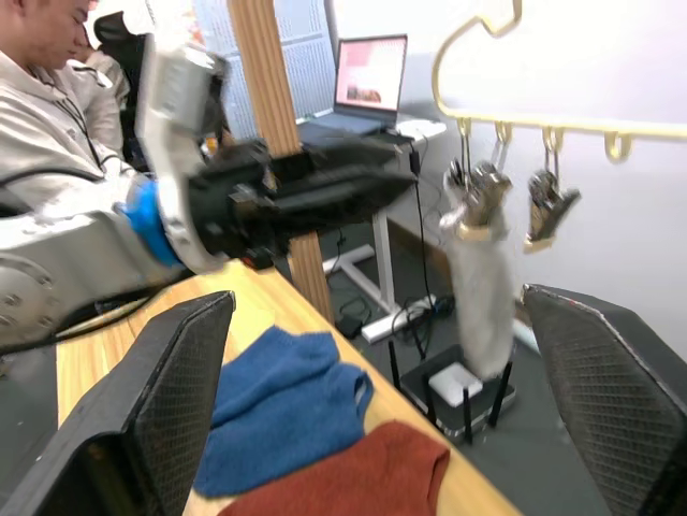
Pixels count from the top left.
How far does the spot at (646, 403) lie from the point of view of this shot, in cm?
6.4
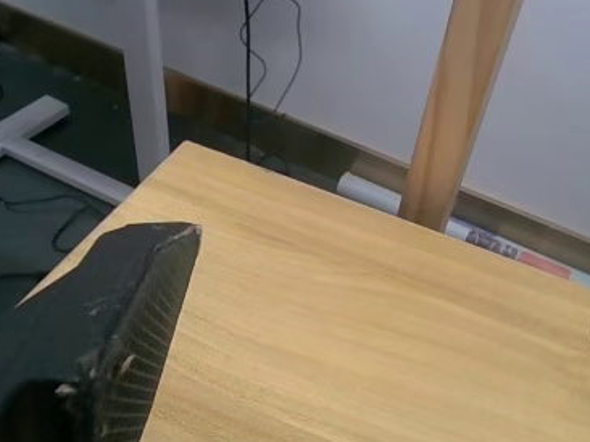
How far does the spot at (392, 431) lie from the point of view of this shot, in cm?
19.7
